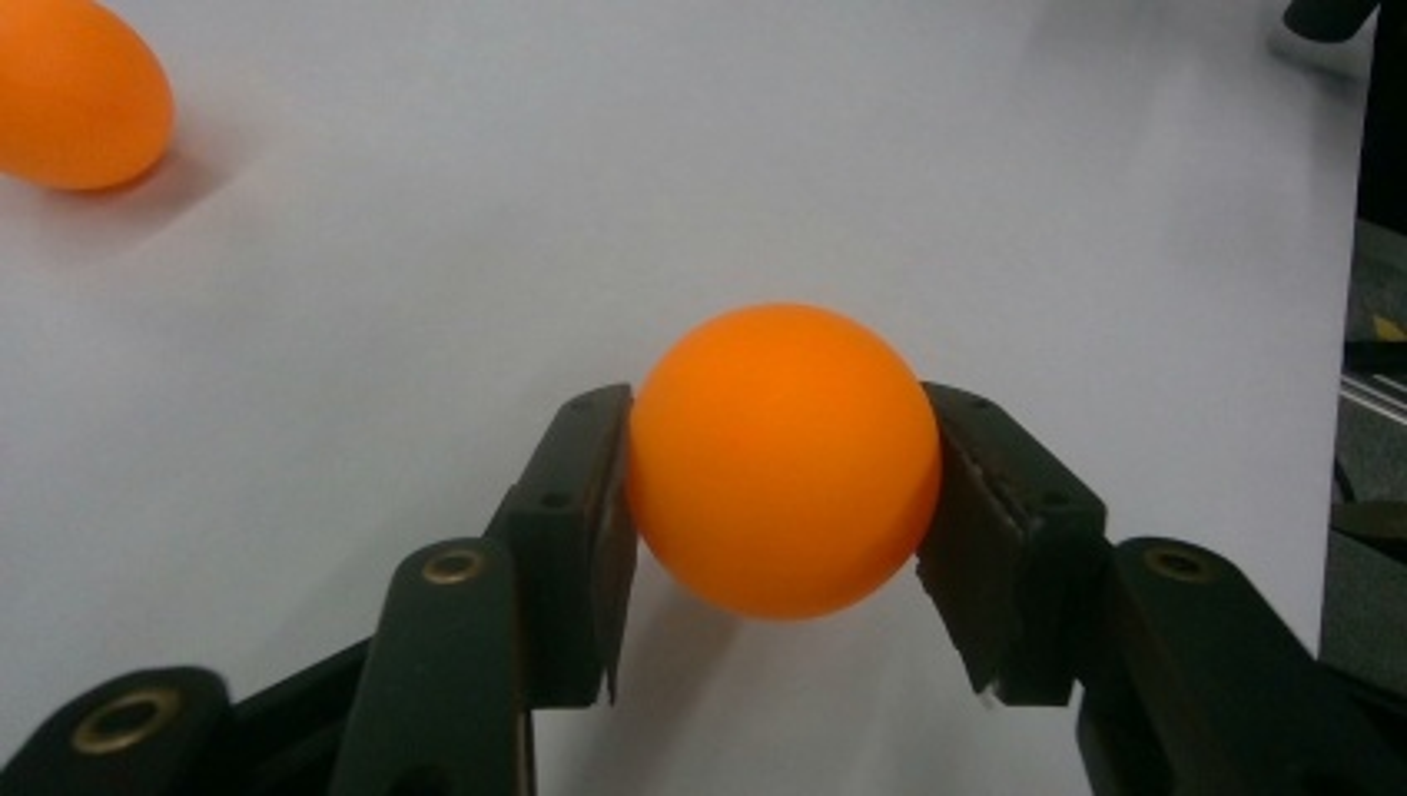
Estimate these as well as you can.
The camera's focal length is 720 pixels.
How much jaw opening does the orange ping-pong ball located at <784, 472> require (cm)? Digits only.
3.7
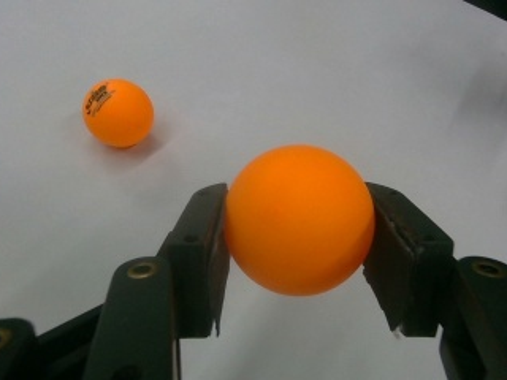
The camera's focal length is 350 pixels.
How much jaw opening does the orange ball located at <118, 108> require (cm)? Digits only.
3.8
